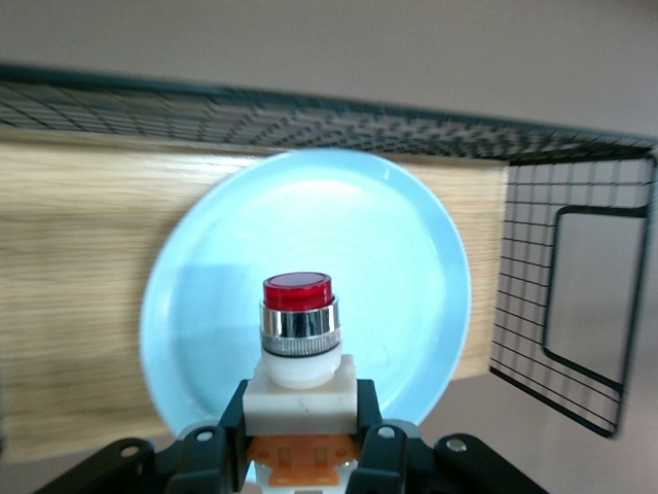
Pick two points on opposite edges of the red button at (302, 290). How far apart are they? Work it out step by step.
True span ≈ 2.2 cm
Endpoints: (264, 294), (331, 288)
Span in pixels = sqrt((331 - 264)^2 + (294 - 288)^2) = 67 px
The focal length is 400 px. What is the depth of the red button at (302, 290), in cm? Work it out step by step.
Distance from the camera = focal length * true span / span in pixels = 400 * 2.2 / 67 = 13.1 cm
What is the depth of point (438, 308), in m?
0.286
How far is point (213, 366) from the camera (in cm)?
23.9
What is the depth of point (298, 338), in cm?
13.0
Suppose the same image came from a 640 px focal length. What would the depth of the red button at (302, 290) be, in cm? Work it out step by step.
Distance from the camera = focal length * true span / span in pixels = 640 * 2.2 / 67 = 21.0 cm
